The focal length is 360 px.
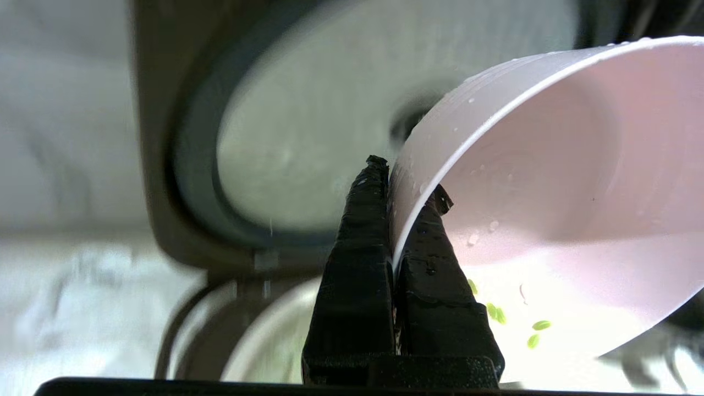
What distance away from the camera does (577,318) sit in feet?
0.540

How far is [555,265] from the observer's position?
0.174 meters

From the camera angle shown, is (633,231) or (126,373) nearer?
(633,231)

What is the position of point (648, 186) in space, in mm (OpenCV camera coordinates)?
(123, -8, 149)

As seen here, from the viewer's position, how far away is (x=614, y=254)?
164 mm

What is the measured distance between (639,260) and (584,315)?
1.33 inches

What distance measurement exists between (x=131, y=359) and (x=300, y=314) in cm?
17.0

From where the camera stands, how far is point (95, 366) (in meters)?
0.326

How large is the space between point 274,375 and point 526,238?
0.250 m

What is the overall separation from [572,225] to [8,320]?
475mm

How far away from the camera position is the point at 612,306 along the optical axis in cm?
16.1

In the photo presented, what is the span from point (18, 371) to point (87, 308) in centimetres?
6.8

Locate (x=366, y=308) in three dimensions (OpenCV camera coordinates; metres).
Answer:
(0.002, 0.022, 0.075)

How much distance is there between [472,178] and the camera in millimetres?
158

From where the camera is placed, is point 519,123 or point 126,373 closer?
point 519,123

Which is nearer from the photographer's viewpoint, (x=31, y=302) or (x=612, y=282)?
(x=612, y=282)

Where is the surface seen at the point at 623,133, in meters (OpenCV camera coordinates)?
(0.109, -0.029, 0.144)

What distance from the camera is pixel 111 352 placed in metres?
0.336

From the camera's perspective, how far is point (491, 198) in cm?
16.5

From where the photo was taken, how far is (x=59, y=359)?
32.2cm
